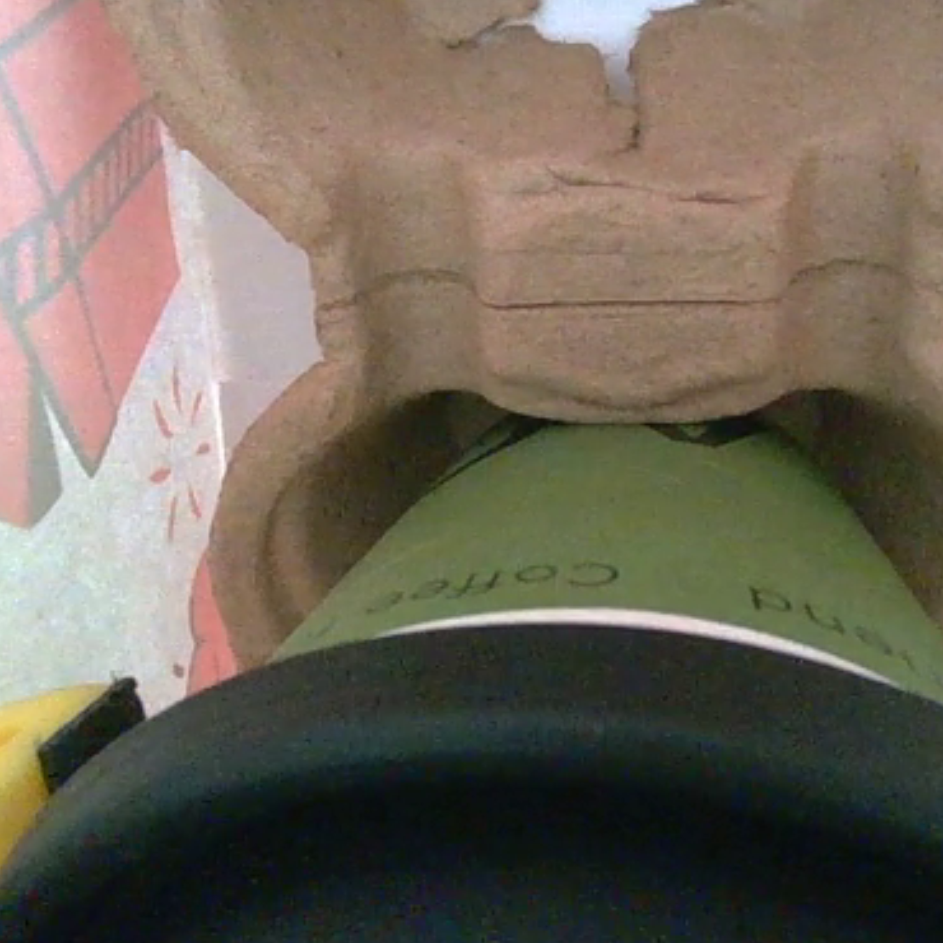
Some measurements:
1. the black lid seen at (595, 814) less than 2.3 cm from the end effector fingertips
No
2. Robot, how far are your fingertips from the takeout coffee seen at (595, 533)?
2.7 cm
